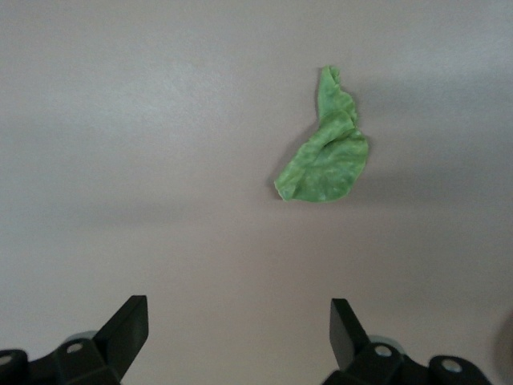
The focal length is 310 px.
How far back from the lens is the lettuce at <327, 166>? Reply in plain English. The lettuce at <327, 166> is at a depth of 0.339 m.
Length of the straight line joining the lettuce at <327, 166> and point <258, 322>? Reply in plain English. distance from the lettuce at <327, 166> to point <258, 322> is roughly 0.229 m
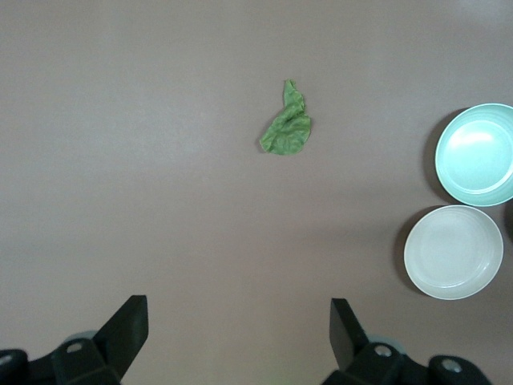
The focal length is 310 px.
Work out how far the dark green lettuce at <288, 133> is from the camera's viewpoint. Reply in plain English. The dark green lettuce at <288, 133> has a depth from the camera of 0.612 m.
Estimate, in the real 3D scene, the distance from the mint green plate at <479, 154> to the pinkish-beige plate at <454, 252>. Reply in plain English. As the crow flies, the mint green plate at <479, 154> to the pinkish-beige plate at <454, 252> is 0.204 m.
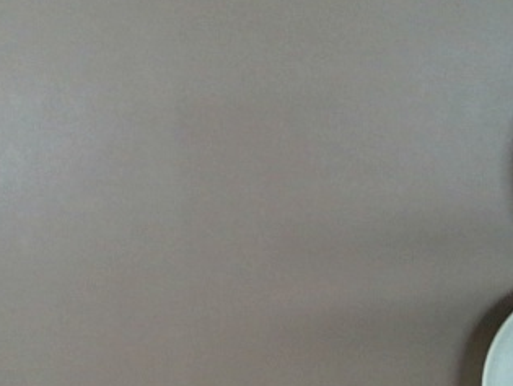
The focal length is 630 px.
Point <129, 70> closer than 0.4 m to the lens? No
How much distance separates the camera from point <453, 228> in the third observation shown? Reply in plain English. Point <453, 228> in the third observation shown is at a depth of 0.589 m.
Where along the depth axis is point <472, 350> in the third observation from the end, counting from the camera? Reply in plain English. From where the picture was taken, point <472, 350> in the third observation from the end is about 0.407 m away.
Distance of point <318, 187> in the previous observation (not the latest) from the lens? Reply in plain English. Point <318, 187> in the previous observation (not the latest) appears at a camera distance of 0.633 m.
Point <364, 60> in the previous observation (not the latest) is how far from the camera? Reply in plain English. The distance between the lens and point <364, 60> in the previous observation (not the latest) is 0.600 m.
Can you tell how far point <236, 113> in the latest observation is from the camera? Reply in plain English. The z-distance from the camera to point <236, 113> in the latest observation is 0.569 m.
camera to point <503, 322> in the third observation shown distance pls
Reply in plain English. The range from the camera to point <503, 322> in the third observation shown is 0.574 m.
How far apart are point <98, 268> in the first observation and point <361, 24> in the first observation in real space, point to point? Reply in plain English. Taking depth into account, point <98, 268> in the first observation and point <361, 24> in the first observation are 0.424 m apart.
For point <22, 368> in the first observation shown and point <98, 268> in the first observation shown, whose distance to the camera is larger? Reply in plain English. From the camera's viewpoint, the farther of point <22, 368> in the first observation shown and point <98, 268> in the first observation shown is point <98, 268> in the first observation shown.
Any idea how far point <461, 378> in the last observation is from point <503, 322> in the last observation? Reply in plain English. The direct distance between point <461, 378> in the last observation and point <503, 322> in the last observation works out to 0.066 m.
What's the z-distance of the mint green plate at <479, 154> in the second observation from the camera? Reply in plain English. The image puts the mint green plate at <479, 154> in the second observation at a depth of 0.614 m.
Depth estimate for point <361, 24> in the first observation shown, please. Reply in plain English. The camera sees point <361, 24> in the first observation shown at a depth of 0.304 m.
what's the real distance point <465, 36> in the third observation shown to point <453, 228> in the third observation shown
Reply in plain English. From point <465, 36> in the third observation shown to point <453, 228> in the third observation shown it is 0.168 m.
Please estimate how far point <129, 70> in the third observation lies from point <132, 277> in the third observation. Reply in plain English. The distance from point <129, 70> in the third observation to point <132, 277> in the third observation is 0.185 m.
